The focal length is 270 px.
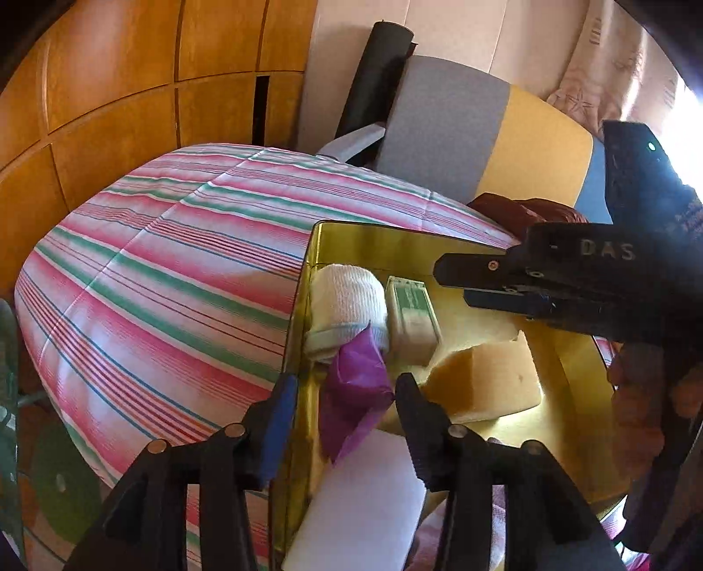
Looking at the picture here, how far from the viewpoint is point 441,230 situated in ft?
1.128

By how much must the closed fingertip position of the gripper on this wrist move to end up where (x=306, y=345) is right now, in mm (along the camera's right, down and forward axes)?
(-23, -11, 30)

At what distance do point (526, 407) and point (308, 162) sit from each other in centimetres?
47.4

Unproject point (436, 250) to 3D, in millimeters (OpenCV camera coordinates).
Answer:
(90, -56, 252)

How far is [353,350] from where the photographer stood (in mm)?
134

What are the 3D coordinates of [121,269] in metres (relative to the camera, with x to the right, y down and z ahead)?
(-0.239, -0.040, 0.214)

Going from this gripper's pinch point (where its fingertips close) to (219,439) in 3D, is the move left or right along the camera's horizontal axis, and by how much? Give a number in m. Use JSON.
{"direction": "left", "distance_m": 0.038}

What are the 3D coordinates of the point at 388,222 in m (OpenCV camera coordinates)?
(0.054, -0.107, 0.330)

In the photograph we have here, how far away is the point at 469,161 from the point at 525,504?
977mm

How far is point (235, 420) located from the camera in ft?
0.504

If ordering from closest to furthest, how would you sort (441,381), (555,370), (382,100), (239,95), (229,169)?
1. (441,381)
2. (555,370)
3. (229,169)
4. (239,95)
5. (382,100)

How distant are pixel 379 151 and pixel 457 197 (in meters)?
0.323

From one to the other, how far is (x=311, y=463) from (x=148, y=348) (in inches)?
5.93

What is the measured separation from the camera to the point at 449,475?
6.3cm

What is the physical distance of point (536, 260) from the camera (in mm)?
73

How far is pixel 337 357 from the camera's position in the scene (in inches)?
5.20

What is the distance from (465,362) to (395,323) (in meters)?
0.059

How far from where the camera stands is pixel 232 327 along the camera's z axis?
0.199 meters

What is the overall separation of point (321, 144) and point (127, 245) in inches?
47.20

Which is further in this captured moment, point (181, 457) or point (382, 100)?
point (382, 100)

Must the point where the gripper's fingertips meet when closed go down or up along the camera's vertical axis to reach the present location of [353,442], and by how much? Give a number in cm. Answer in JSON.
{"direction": "down", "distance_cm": 3.1}

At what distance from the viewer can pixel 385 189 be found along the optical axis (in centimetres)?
39.8

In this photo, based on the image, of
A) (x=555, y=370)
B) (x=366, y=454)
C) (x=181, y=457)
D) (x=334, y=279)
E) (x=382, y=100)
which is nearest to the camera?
(x=181, y=457)

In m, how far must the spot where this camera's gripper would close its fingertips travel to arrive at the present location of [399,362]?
0.073

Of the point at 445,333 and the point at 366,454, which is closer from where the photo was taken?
the point at 366,454

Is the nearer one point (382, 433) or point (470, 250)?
point (382, 433)

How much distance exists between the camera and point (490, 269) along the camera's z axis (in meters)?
0.114
